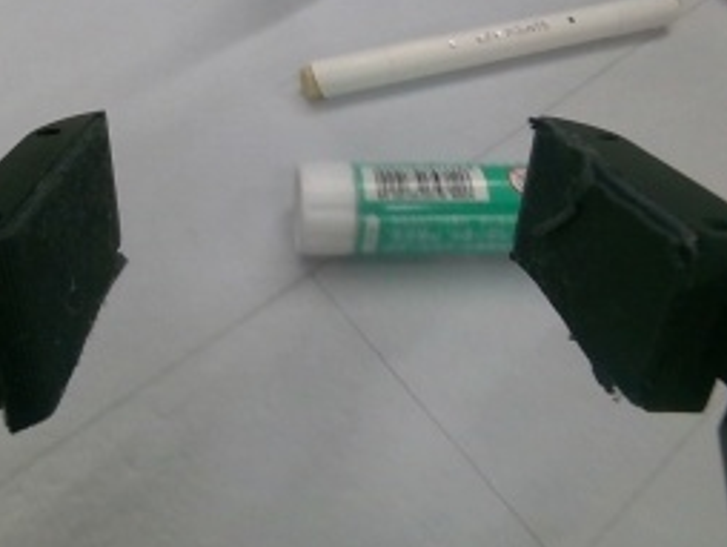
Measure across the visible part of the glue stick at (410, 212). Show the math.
Physical size: about 2.3 cm
Endpoints: (410, 164), (410, 253)
Apparent size = 253 - 164 = 89 px
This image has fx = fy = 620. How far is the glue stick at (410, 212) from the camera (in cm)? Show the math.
Distance = focal length * physical size / apparent size = 620 * 2.3 / 89 = 16.0 cm
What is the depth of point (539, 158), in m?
0.104
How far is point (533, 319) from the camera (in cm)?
17.0
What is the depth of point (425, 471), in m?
0.149
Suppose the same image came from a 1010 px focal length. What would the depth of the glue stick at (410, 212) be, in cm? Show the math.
Distance = focal length * physical size / apparent size = 1010 * 2.3 / 89 = 26.1 cm
